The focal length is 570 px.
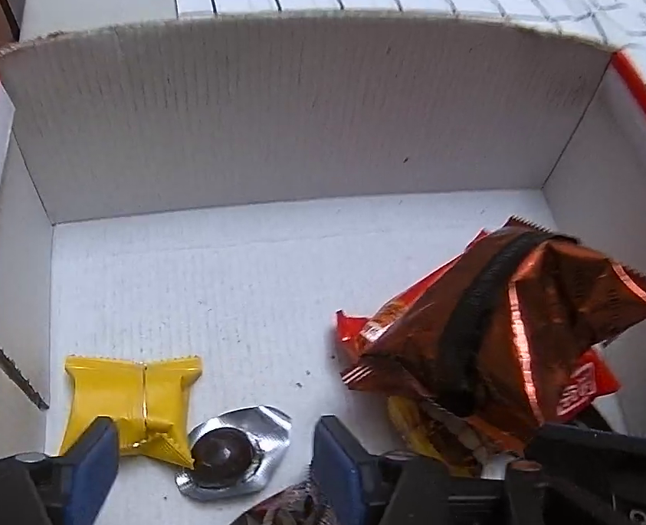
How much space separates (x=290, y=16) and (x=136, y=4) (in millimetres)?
235

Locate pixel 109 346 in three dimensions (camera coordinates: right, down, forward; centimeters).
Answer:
(-9.4, 3.7, 23.9)

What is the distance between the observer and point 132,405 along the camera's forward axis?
0.663 ft

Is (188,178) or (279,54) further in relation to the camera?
(188,178)

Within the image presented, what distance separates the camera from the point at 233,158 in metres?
0.260

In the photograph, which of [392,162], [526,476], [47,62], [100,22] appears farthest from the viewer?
[100,22]

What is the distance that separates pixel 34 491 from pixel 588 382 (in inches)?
8.09

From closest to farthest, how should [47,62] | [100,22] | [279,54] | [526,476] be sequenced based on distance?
[526,476], [47,62], [279,54], [100,22]

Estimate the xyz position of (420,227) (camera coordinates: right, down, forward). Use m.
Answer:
(0.051, -0.018, 0.296)

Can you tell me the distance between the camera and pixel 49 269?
0.825 feet

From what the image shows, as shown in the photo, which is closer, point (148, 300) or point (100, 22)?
point (148, 300)

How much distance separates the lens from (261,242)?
279 millimetres

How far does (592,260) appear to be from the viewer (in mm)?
177

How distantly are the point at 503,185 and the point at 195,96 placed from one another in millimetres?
180

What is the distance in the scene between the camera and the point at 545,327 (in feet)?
0.576

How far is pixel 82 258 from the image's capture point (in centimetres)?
26.0

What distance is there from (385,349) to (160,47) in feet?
0.457

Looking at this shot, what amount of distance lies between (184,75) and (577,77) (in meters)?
0.183

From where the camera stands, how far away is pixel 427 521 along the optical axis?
8.0 cm

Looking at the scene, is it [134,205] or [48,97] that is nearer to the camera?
[48,97]

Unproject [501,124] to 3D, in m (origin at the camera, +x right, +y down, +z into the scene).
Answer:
(0.091, -0.068, 0.272)

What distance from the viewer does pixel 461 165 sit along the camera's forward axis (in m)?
0.293

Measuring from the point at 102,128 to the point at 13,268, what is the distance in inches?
2.82
